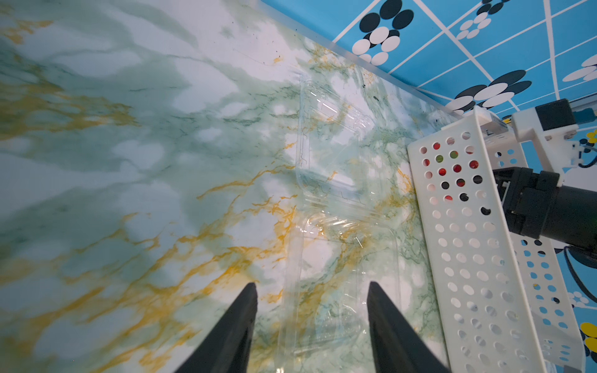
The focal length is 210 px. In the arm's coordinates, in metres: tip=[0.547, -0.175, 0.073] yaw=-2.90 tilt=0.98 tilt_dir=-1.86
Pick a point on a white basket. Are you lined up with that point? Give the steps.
White basket: at (490, 333)
Where the gripper would land if lowered straight down: (260, 281)
Gap right in the picture ≈ 0.218 m
Gap up in the picture ≈ -0.055 m
Picture right, in the arm's axes = (cos(yaw), sin(yaw)) = (cos(-2.90), sin(-2.90)) = (-0.971, -0.239)
Picture up, in the arm's axes = (-sin(yaw), cos(yaw)) = (0.239, -0.971)
Move = gap right · picture right + gap up · picture up = 0.218 · (-0.971, -0.239) + (-0.055) · (0.239, -0.971) = (-0.225, 0.001) m
New position = tip + move = (0.547, -0.175) + (-0.225, 0.001) = (0.322, -0.174) m
Length of the move = √((-0.225)² + 0.001²) = 0.225 m
Lined up (within 0.02 m)? 0.225 ≥ 0.02, so no
